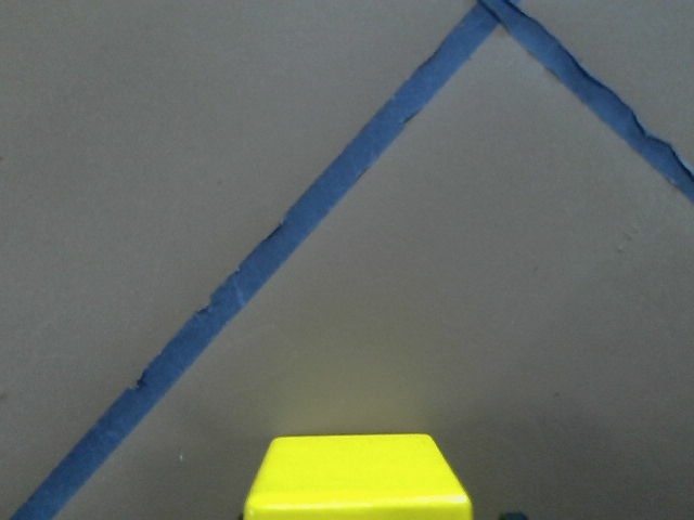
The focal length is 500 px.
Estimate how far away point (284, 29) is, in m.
0.159
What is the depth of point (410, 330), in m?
0.159
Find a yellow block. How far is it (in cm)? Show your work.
Pixel: (358, 477)
Edge pixels: (255, 476), (457, 476)
Apparent size = 457 - 255 = 202 px
Physical size ≈ 5.0 cm
Depth = focal length · physical size / apparent size = 500 · 5.0 / 202 = 12.4 cm
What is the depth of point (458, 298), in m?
0.160
